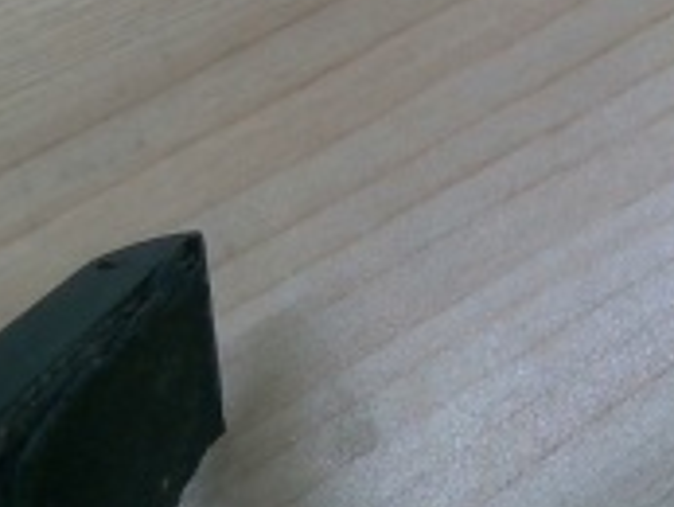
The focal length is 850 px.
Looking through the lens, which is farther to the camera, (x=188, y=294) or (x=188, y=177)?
(x=188, y=177)

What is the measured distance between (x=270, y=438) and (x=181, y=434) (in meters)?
0.022

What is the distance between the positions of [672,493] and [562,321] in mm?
24

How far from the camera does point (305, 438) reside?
108 millimetres

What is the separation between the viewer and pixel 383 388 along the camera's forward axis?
0.354 feet

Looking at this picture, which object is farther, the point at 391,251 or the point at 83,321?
the point at 391,251

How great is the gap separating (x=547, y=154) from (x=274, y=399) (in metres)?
0.049

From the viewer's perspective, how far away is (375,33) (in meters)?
0.129

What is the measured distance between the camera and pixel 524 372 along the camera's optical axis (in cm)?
10.4

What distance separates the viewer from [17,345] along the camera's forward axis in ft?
0.239

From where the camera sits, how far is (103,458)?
7.5cm

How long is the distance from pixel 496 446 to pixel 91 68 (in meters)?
0.085

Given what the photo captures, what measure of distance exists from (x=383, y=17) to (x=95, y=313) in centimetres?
7.3

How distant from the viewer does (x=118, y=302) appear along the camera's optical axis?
78 mm

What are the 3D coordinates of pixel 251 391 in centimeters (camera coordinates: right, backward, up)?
(-1.0, -11.2, -1.7)

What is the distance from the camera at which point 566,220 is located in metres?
0.110

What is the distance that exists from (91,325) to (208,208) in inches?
2.00

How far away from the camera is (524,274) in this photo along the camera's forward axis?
109 millimetres

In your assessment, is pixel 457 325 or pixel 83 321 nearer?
pixel 83 321

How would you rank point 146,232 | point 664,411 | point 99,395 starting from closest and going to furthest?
1. point 99,395
2. point 664,411
3. point 146,232

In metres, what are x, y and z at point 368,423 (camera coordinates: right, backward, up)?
(0.004, -0.107, -0.021)

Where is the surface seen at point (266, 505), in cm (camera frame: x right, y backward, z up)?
(-0.8, -10.6, -3.0)

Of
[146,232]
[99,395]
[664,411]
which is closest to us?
[99,395]
